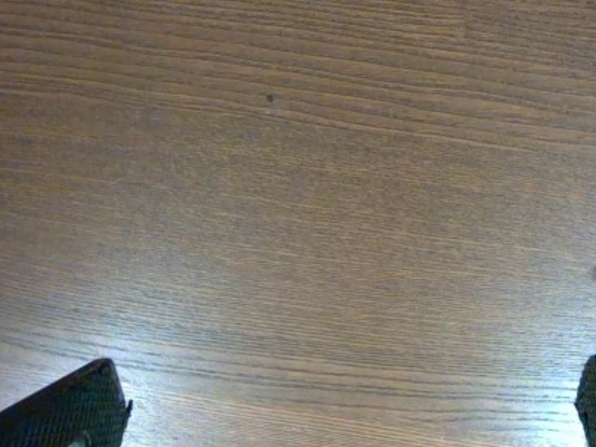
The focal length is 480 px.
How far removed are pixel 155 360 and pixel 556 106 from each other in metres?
0.278

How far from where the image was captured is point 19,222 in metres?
0.311

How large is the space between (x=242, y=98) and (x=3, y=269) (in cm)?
18.9

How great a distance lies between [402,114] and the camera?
247mm

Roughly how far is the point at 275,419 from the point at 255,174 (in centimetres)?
15.6

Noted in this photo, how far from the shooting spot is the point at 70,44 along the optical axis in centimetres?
27.7

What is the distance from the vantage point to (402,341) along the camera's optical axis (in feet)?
0.911

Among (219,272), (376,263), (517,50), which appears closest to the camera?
(517,50)

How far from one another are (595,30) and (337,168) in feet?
0.485

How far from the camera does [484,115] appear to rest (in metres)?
0.238

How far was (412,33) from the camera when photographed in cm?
23.7

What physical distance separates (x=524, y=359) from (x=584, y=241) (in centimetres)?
7.7

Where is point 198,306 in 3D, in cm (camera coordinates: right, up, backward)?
(-5.9, -5.0, -29.9)

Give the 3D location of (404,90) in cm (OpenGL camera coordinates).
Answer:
(5.6, 6.9, -24.4)

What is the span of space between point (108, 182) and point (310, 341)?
0.150m

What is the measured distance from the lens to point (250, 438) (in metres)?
0.315

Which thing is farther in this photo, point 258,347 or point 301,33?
point 258,347

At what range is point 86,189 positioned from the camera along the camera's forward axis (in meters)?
0.296

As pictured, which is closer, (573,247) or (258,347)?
(573,247)

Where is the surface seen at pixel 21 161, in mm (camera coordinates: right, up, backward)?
(-161, 37, -300)

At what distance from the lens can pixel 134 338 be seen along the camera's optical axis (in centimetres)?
31.4

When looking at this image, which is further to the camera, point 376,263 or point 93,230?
point 93,230

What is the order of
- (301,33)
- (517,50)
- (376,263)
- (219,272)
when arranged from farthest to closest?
(219,272), (376,263), (301,33), (517,50)
